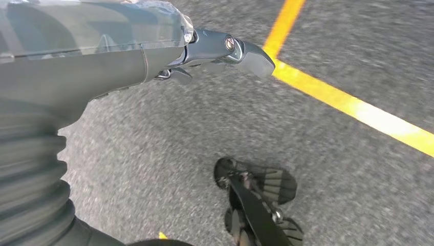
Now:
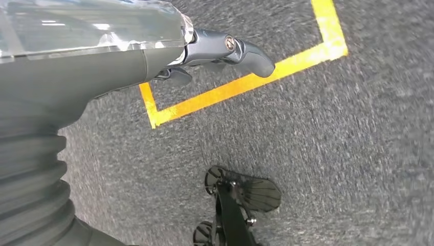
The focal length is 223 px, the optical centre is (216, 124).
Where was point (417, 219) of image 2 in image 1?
out of view
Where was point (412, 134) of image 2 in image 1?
out of view
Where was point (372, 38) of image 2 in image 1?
[413, 18]
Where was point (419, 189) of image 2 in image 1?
out of view
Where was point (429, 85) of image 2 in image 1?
out of view
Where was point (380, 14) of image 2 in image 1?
out of view
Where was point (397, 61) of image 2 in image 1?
out of view
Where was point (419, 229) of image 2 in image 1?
out of view
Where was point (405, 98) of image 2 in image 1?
out of view
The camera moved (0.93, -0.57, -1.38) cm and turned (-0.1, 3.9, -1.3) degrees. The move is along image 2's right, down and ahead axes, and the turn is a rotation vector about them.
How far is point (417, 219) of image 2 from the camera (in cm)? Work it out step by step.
Match in image 1: out of view, so can't triangulate
Depth ≈ 27.6 cm
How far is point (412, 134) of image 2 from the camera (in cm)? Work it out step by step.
Match in image 1: out of view, so can't triangulate
Depth ≈ 26.0 cm
